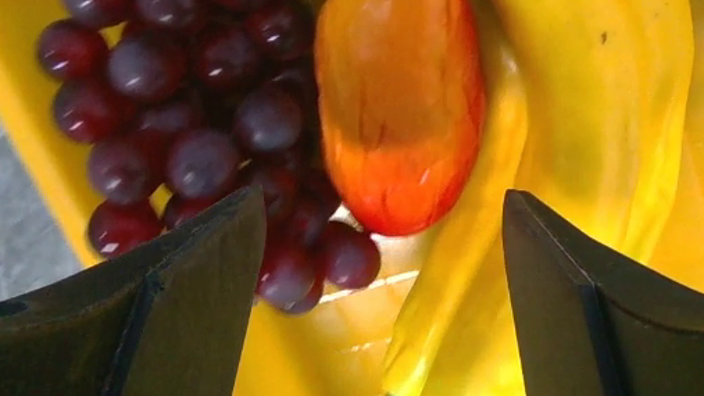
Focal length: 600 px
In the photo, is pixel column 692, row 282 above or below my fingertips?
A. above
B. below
B
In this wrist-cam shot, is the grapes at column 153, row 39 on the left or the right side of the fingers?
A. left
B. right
A
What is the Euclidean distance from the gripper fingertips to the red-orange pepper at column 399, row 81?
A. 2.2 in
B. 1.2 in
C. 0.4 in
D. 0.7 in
B
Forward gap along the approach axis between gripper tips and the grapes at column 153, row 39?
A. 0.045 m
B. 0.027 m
A
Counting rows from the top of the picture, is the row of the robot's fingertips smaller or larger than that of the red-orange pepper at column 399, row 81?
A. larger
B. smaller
A
